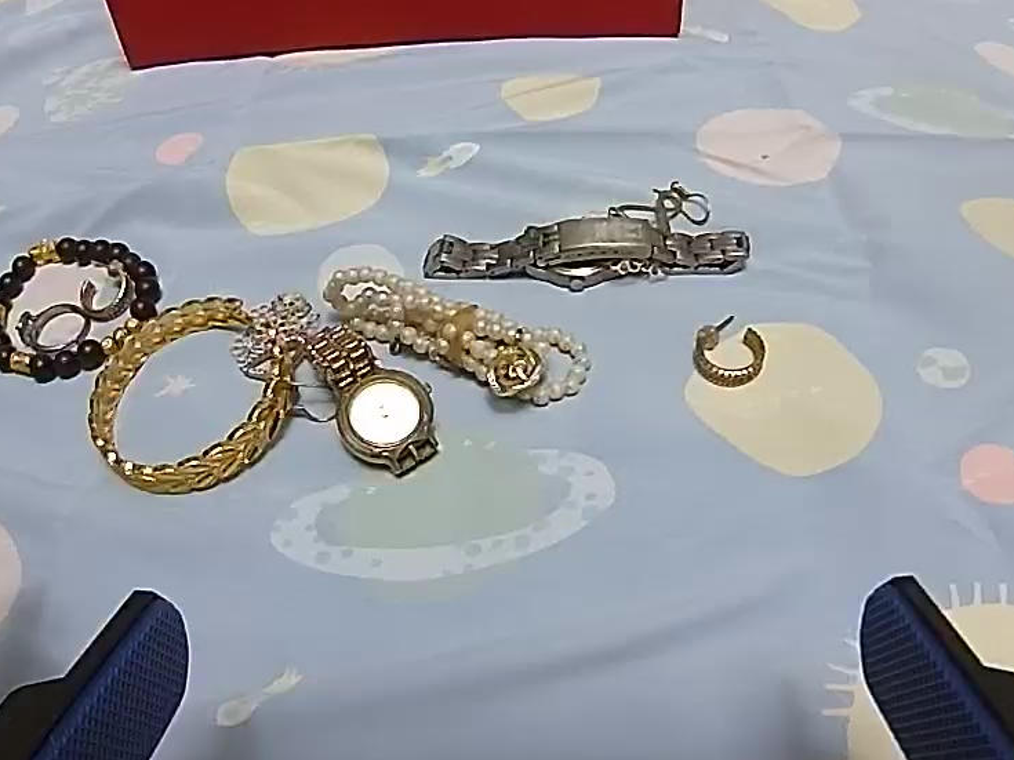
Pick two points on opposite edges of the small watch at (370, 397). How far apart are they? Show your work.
Physical size ≈ 2.1 cm
Edges: (336, 411), (418, 379)
Apparent size = √((418 − 336)² + (411 − 379)²) = 88 px
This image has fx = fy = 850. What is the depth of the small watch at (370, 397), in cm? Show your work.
Depth = focal length × physical size / apparent size = 850 × 2.1 / 88 = 20.3 cm
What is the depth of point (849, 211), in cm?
23.5
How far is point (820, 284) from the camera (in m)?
0.22
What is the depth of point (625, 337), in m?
0.21
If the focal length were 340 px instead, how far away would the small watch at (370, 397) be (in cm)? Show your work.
Depth = focal length × physical size / apparent size = 340 × 2.1 / 88 = 8.1 cm
